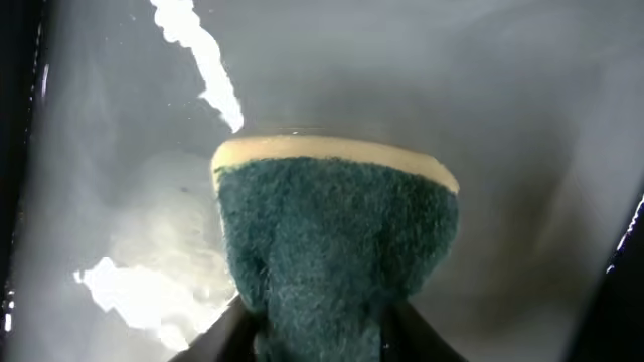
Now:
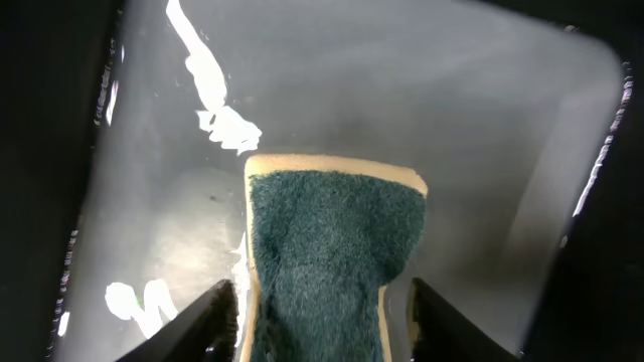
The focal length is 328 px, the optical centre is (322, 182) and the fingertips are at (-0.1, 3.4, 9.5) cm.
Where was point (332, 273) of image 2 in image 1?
[331, 295]
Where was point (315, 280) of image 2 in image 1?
[308, 304]
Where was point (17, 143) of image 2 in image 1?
out of view
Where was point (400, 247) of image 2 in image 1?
[421, 263]
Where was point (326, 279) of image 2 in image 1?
[323, 304]
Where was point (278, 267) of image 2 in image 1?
[266, 282]
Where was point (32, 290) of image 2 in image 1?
out of view
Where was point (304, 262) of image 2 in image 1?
[293, 281]
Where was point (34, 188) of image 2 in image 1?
out of view
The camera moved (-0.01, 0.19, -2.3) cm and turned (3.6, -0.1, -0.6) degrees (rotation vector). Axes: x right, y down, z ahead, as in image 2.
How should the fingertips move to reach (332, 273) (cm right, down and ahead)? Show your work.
In image 1: (331, 295)
Lens distortion: small
Corrected for the turn = (331, 295) rotated by (-3.6, 0.1, 0.6) degrees = (330, 319)
Disparity in y = 319 − 273 = 46 px
Pixels from centre = 319 − 182 = 137 px
Depth = (focal length × move down − pixels from centre × move ahead) / disparity = (328 × 0.19 − 137 × (-2.3)) / 46 = (62.32 − (-315.1)) / 46 = 377.42 / 46 = 8.2 cm
Right of the camera = (x − centre x) × depth / focal length = (332 − 322) × 8.2 / 328 = 0.2 cm
Down from the camera = (y − centre y) × depth / focal length = (273 − 182) × 8.2 / 328 = 2.3 cm
From the fingertips = (right, down, depth) − fingertips = (0.2, 2.3, 8.2) − (-0.1, 3.4, 9.5) = (0.3, -1.1, -1.3) cm
Would closing now pinch that exact spot? maybe
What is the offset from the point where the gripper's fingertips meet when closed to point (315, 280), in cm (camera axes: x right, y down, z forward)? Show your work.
In image 1: (308, 304)
Lens distortion: small
Corrected for the turn = (308, 304) rotated by (-3.6, 0.1, 0.6) degrees = (307, 328)
Disparity in y = 328 − 280 = 48 px
Pixels from centre = 328 − 182 = 146 px
Depth = (focal length × move down − pixels from centre × move ahead) / disparity = (328 × 0.19 − 146 × (-2.3)) / 48 = (62.32 − (-335.8)) / 48 = 398.12 / 48 = 8.3 cm
Right of the camera = (x − centre x) × depth / focal length = (315 − 322) × 8.3 / 328 = -0.2 cm
Down from the camera = (y − centre y) × depth / focal length = (280 − 182) × 8.3 / 328 = 2.5 cm
From the fingertips = (right, down, depth) − fingertips = (-0.2, 2.5, 8.3) − (-0.1, 3.4, 9.5) = (-0.1, -0.9, -1.2) cm
Would closing now pinch that exact spot? maybe
